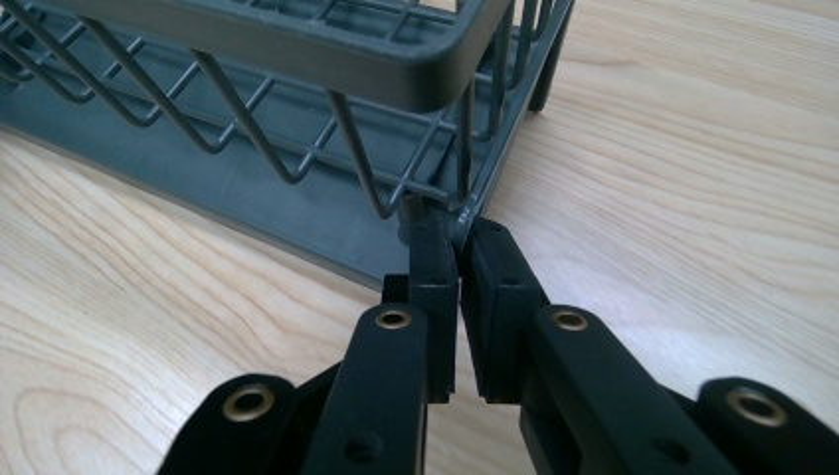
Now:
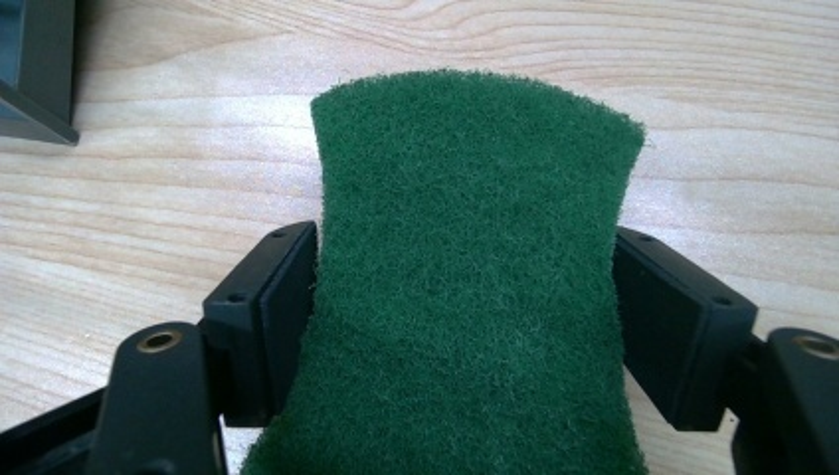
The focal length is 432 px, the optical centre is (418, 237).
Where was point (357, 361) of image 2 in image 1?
out of view
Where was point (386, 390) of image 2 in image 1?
out of view
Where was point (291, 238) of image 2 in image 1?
on the gripper
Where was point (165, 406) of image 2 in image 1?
on the gripper
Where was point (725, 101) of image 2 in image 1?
out of view
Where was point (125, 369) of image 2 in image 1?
on the gripper
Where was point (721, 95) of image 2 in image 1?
out of view
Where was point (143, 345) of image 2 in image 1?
on the gripper
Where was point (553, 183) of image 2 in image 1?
out of view
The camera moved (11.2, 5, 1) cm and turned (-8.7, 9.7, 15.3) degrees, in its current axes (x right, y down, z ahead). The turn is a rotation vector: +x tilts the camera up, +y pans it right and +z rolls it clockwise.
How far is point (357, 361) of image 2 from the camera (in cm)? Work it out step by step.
Match in image 1: out of view, so can't triangulate
Depth ≈ 7.5 cm
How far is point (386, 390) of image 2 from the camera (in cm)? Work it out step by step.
Match in image 1: out of view, so can't triangulate
Depth ≈ 7.3 cm
